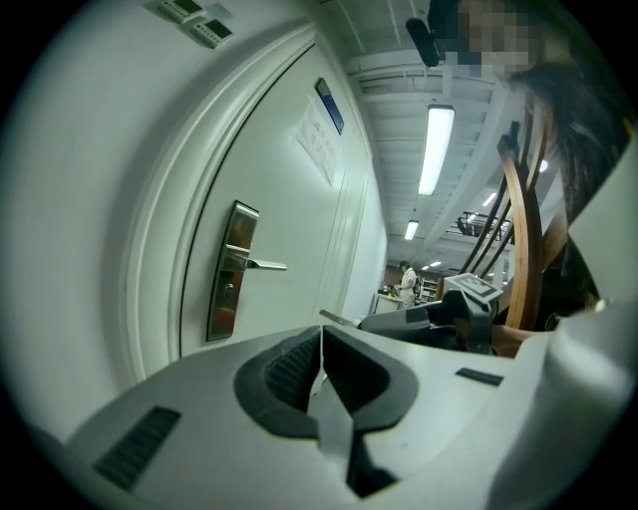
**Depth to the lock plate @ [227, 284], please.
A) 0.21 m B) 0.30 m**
B

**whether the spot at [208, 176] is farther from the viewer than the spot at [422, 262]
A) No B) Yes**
A

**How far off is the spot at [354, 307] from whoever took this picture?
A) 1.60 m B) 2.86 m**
A

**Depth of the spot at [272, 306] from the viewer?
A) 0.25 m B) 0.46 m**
B

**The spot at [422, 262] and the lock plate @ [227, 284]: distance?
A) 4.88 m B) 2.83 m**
A

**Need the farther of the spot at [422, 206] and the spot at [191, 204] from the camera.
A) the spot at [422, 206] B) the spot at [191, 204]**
A

